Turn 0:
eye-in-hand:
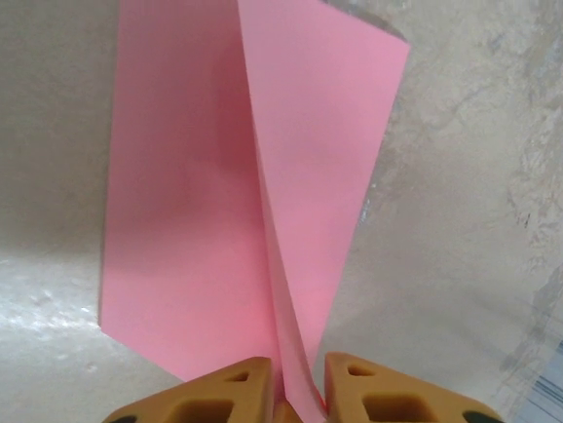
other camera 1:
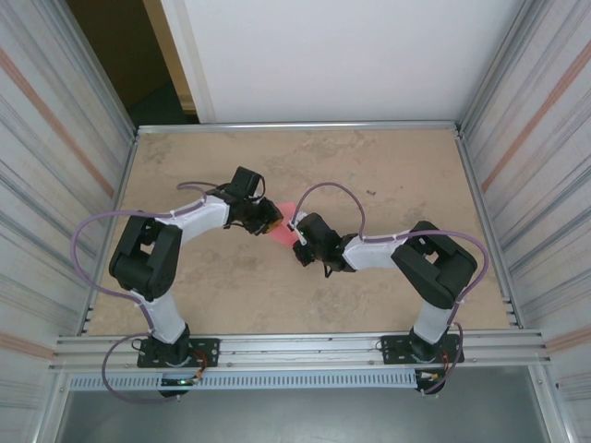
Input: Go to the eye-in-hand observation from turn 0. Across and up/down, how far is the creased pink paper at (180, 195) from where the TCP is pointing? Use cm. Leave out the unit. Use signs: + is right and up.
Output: [-3.3, 3.4]
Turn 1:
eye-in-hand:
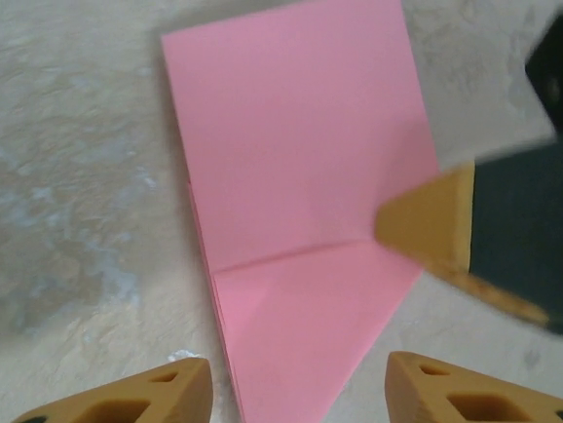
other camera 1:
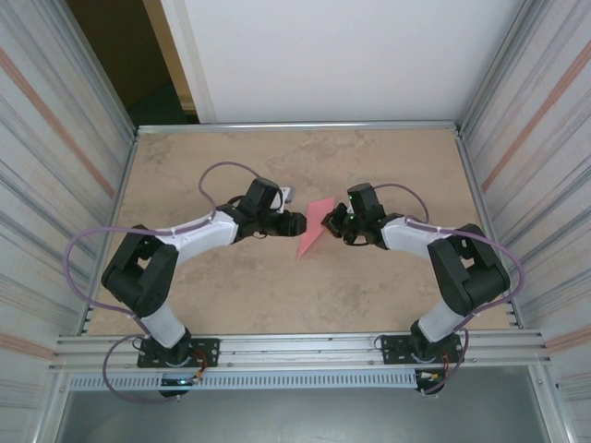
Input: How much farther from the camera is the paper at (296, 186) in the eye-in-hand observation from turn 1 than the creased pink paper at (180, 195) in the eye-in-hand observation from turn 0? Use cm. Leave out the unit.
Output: 4.3
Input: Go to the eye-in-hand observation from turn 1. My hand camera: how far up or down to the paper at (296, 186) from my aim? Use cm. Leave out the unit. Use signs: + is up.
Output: 2.2
